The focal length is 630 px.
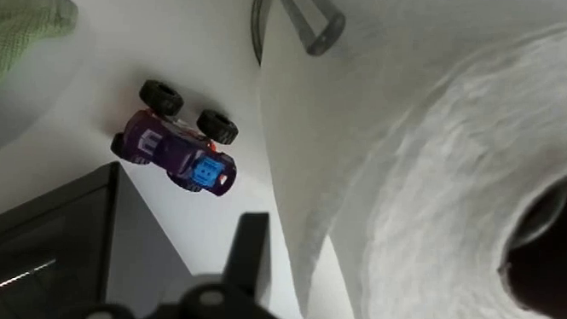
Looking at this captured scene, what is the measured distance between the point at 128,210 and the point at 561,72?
29.5 cm

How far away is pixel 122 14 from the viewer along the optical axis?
402 millimetres

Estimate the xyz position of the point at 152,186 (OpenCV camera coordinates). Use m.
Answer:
(-0.091, 0.019, 0.442)

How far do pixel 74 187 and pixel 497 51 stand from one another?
32.7cm

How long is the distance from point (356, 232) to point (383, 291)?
1.7 centimetres

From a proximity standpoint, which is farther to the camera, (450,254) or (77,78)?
(77,78)

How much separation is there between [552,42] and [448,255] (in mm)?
58

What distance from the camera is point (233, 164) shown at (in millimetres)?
406

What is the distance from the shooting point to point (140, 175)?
0.436 meters

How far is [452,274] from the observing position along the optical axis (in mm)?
160

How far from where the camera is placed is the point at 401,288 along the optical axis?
0.159 metres

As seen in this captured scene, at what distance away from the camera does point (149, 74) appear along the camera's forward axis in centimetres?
41.8

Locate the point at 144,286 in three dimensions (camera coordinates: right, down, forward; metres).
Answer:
(-0.078, 0.071, 0.357)

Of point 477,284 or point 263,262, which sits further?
point 477,284

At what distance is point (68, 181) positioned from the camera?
17.36 inches

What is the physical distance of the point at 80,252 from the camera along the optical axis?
1.130ft

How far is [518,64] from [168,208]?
1.131 feet

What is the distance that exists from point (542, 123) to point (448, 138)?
0.024 metres

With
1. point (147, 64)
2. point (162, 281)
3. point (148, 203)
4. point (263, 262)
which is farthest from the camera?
point (148, 203)

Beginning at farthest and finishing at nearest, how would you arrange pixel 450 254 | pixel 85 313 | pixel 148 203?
pixel 148 203, pixel 450 254, pixel 85 313

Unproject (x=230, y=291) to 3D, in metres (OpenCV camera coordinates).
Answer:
(-0.010, 0.025, 0.118)

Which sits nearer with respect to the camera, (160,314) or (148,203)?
(160,314)

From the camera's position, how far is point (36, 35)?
37.9cm
